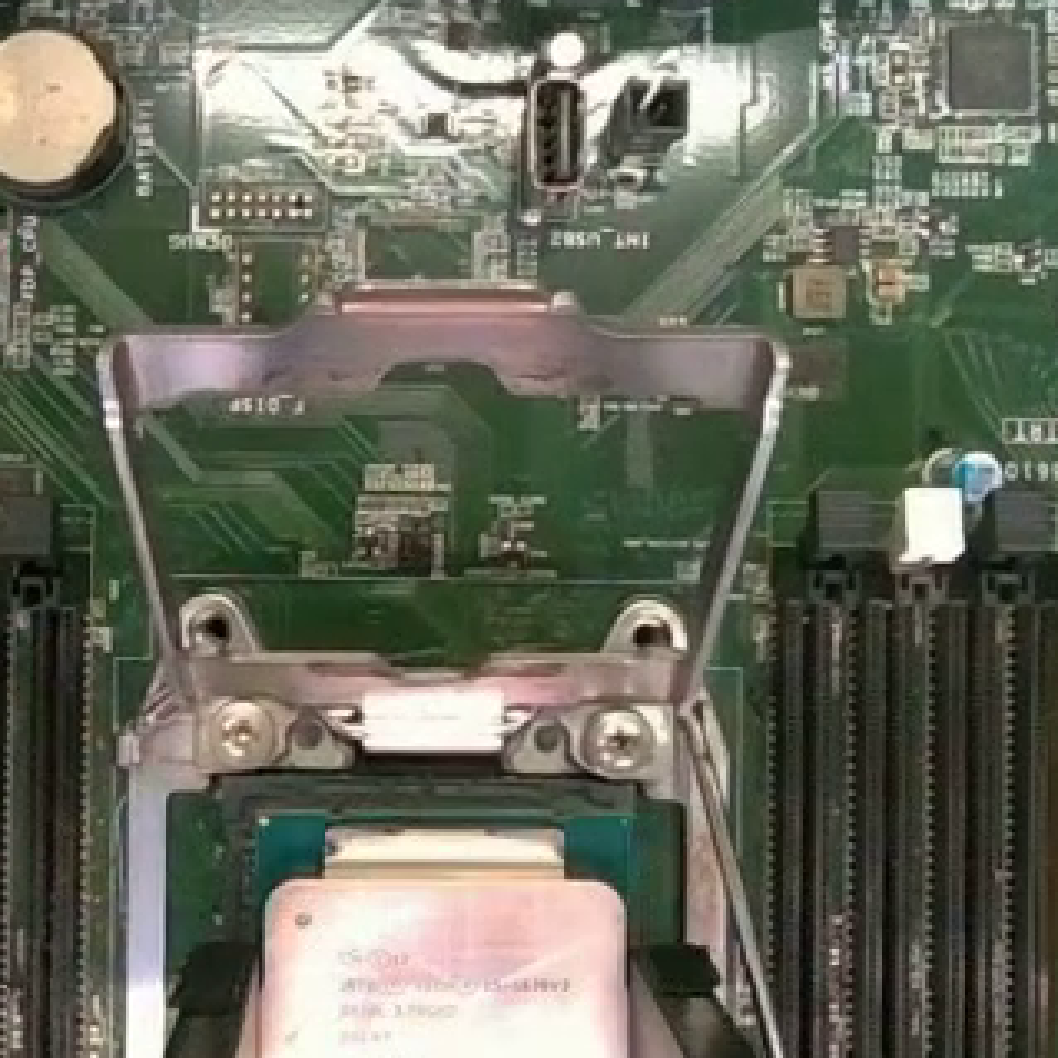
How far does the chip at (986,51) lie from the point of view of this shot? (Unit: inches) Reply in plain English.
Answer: Seen from the camera, the chip at (986,51) lies at a depth of 6.7 in.
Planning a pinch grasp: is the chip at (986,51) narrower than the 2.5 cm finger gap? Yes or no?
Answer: Yes.
